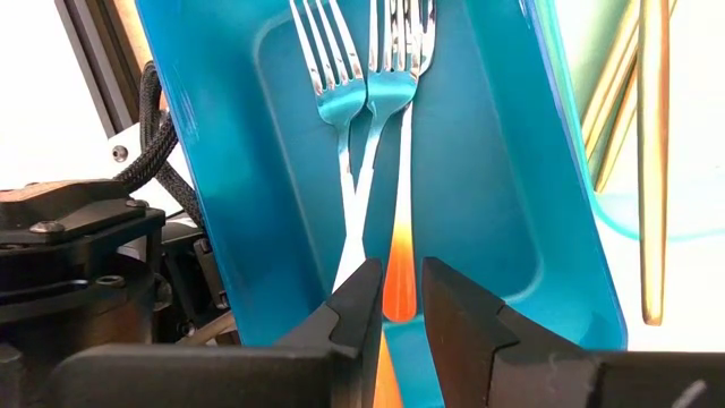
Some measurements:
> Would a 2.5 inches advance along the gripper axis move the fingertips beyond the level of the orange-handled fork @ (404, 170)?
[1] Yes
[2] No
[2] No
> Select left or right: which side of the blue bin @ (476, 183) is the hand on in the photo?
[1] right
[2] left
[2] left
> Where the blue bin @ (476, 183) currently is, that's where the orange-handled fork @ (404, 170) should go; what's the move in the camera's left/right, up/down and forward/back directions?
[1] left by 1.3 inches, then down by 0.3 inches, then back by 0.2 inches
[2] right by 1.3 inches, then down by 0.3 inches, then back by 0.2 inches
[2] right by 1.3 inches, then down by 0.3 inches, then back by 0.2 inches
